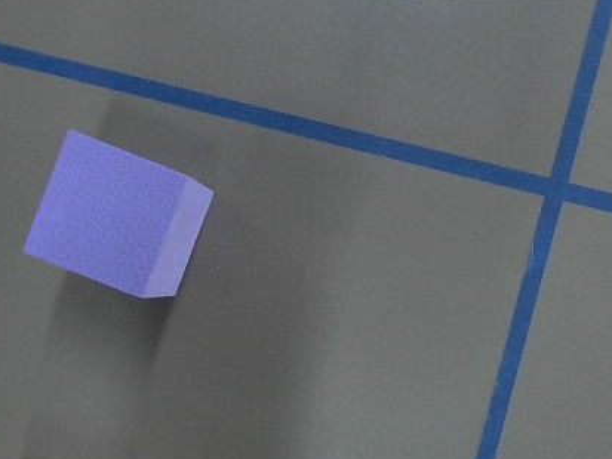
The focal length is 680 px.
The camera sees the surface at (168, 440) at a depth of 37 cm.
Relative to the camera, the surface at (335, 295) sits at a depth of 37 cm.
The surface at (354, 52) lies at roughly 37 cm from the camera.
